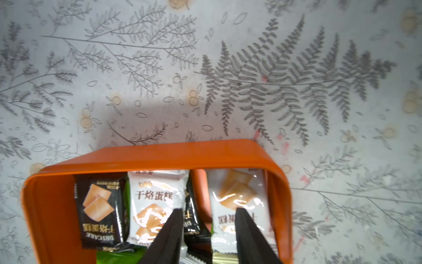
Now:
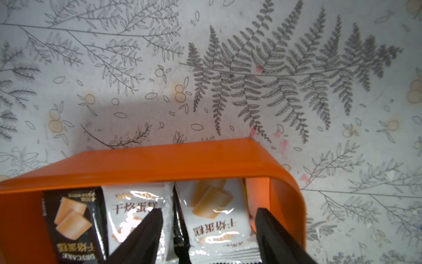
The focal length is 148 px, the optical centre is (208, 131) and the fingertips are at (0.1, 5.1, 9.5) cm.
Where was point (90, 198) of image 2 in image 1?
[115, 186]
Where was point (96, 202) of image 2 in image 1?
[119, 190]
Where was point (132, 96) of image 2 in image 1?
[152, 99]
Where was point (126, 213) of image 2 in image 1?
[146, 199]
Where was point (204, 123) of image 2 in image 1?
[213, 125]
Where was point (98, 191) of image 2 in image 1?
[122, 181]
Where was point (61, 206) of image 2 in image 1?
[90, 191]
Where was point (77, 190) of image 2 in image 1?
[105, 177]
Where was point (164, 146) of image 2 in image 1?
[178, 144]
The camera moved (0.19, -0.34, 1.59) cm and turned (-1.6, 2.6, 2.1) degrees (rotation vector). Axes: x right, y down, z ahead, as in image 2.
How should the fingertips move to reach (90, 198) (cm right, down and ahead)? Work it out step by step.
Same point in image 1: (115, 186)
Lens distortion: small
With the camera's turn undone = (115, 186) rotated by (1.6, -2.6, -2.1) degrees = (108, 186)
Parallax in x = 108 − 90 = 18 px
Pixels from centre = 108 − 208 = -100 px
Depth = (focal length × move right − pixels from centre × move ahead) / parallax = (148 × 0.19 − (-100) × 1.59) / 18 = (28.12 − (-159)) / 18 = 187.12 / 18 = 10.4 cm
Right of the camera ≈ -8.3 cm
Down from the camera ≈ 4.4 cm
Offset = (right, down, depth) − fingertips = (-8.3, 4.4, 10.4) − (0.1, 5.1, 9.5) = (-8.4, -0.7, 0.9) cm
Is that point where the fingertips would close? no
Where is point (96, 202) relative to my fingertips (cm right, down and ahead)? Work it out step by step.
Same point in image 1: (119, 190)
Lens distortion: small
With the camera's turn undone = (119, 190) rotated by (1.6, -2.6, -2.1) degrees = (113, 190)
Parallax in x = 113 − 96 = 17 px
Pixels from centre = 113 − 208 = -95 px
Depth = (focal length × move right − pixels from centre × move ahead) / parallax = (148 × 0.19 − (-95) × 1.59) / 17 = (28.12 − (-151.05)) / 17 = 179.17 / 17 = 10.5 cm
Right of the camera ≈ -8.0 cm
Down from the camera ≈ 4.7 cm
Offset = (right, down, depth) − fingertips = (-8.0, 4.7, 10.5) − (0.1, 5.1, 9.5) = (-8.1, -0.4, 1.0) cm
Is that point where the fingertips would close? no
